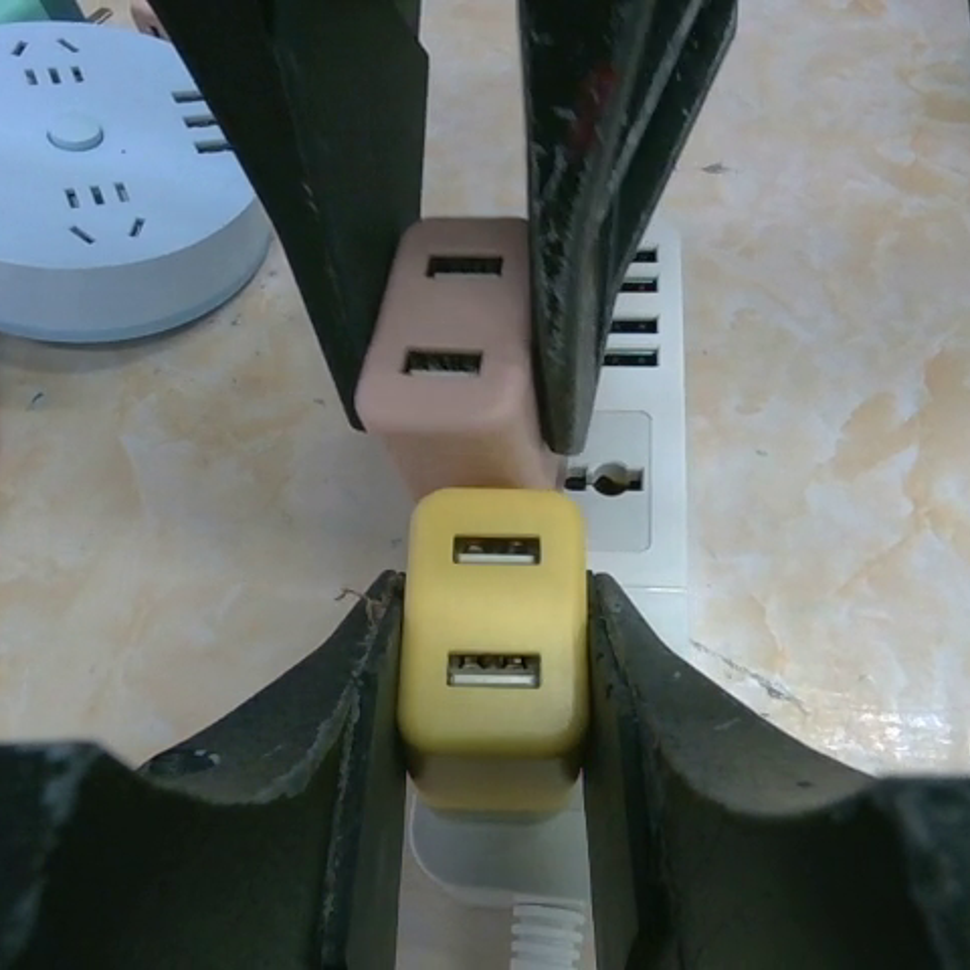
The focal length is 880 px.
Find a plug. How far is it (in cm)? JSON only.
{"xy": [498, 601], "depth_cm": 12.0}
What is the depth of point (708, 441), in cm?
22.1
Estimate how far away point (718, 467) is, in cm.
21.7
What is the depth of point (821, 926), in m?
0.050
